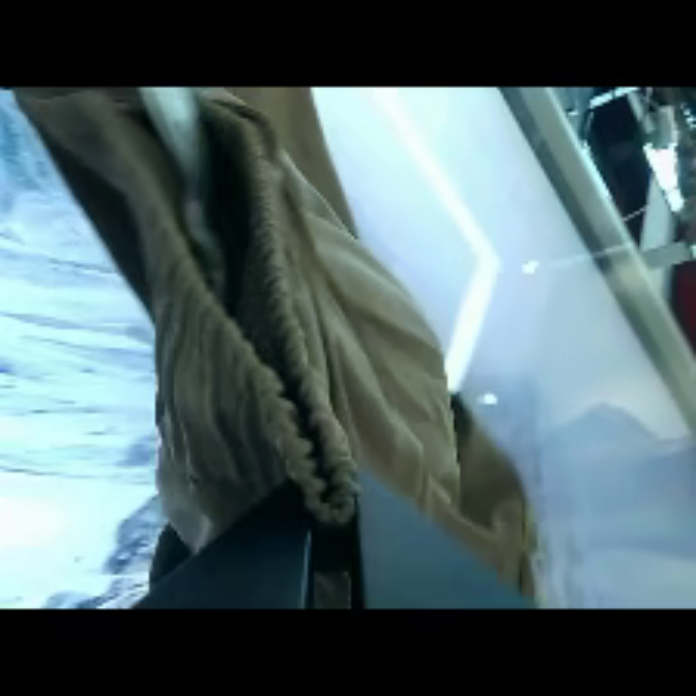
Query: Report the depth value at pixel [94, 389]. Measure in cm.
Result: 34 cm.
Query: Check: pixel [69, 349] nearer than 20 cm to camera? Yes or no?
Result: No.
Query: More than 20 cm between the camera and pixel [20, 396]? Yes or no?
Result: Yes.
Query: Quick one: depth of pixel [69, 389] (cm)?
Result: 33 cm.
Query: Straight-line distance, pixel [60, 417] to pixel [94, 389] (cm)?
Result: 2 cm.
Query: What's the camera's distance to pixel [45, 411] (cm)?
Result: 32 cm.
